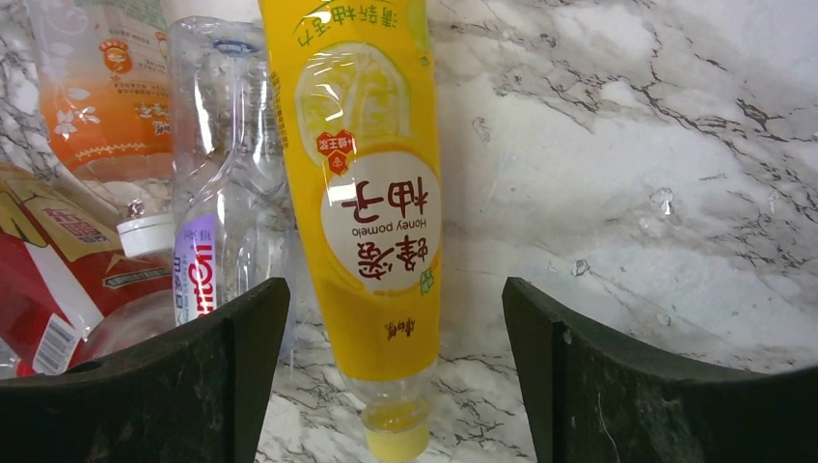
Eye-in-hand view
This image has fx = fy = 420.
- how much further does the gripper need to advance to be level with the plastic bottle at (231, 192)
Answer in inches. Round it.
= 2
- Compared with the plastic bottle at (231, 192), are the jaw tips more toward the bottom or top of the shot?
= Bottom
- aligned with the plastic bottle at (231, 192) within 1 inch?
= Nope
